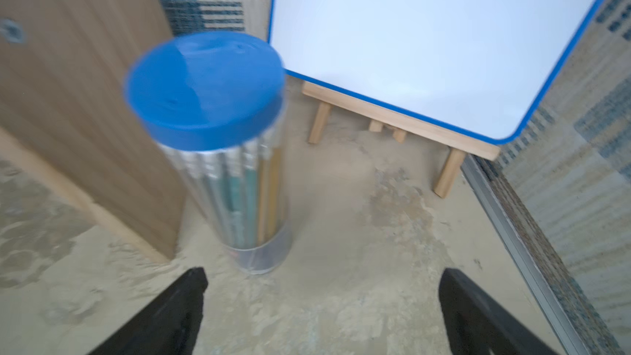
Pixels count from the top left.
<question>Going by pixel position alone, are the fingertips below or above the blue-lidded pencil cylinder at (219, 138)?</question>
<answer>In the shot, the fingertips are below the blue-lidded pencil cylinder at (219, 138).</answer>
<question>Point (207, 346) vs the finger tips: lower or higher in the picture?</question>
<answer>In the picture, point (207, 346) appears lower than the finger tips.</answer>
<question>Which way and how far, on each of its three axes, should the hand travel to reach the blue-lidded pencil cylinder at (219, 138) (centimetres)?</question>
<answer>Roughly 4.3 centimetres left, 4.5 centimetres up and 2.8 centimetres forward.</answer>
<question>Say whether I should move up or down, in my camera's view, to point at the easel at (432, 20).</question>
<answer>The gripper should go up.</answer>
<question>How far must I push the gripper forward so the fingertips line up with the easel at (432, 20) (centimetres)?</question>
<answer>20.9 centimetres.</answer>
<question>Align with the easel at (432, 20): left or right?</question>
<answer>The easel at (432, 20)? right.</answer>
